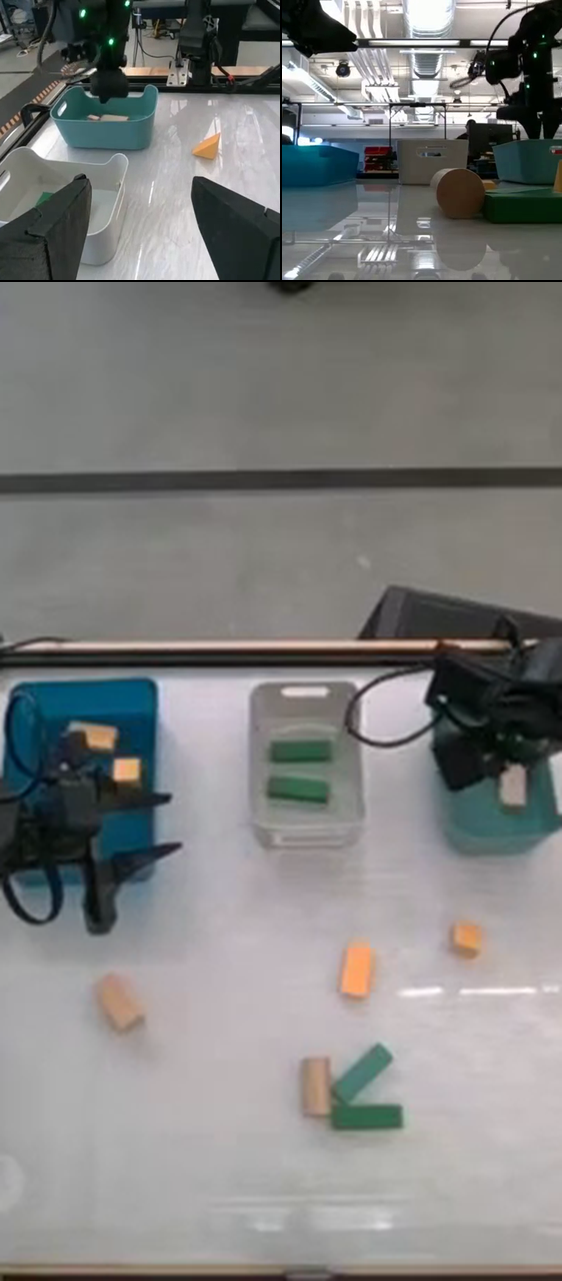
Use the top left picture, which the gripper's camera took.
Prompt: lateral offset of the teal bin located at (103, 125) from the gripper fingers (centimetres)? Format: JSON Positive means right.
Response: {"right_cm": -4.3}

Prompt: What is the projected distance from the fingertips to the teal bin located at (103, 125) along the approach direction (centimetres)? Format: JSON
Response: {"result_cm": 36.3}

